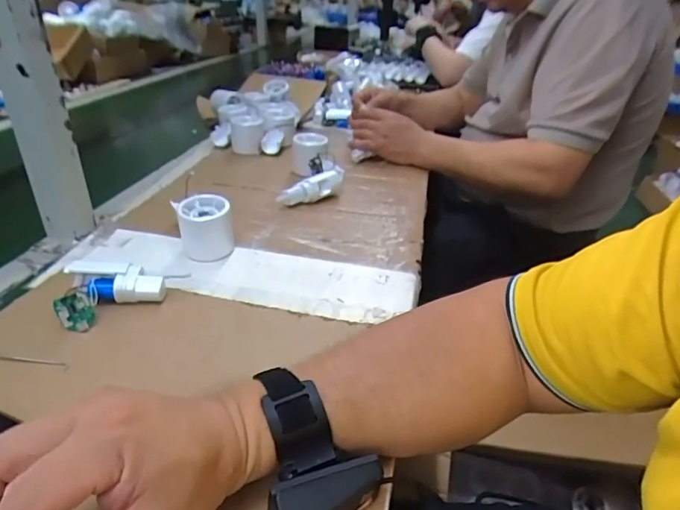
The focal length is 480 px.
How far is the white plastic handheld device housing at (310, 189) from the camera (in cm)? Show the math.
Opposite edges: (277, 201), (344, 176)
Actual size ≈ 10.6 cm
Apparent size = √((344 - 277)² + (201 - 176)²) = 72 px
Depth = focal length × actual size / apparent size = 480 × 10.6 / 72 = 70.7 cm
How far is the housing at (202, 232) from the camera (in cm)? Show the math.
Opposite edges: (202, 193), (202, 262)
Actual size ≈ 7.9 cm
Apparent size = 262 - 193 = 69 px
Depth = focal length × actual size / apparent size = 480 × 7.9 / 69 = 55.0 cm
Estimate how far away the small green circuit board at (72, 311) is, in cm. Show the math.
Opposite edges: (53, 310), (96, 310)
Actual size ≈ 3.8 cm
Apparent size = 96 - 53 = 43 px
Depth = focal length × actual size / apparent size = 480 × 3.8 / 43 = 42.4 cm
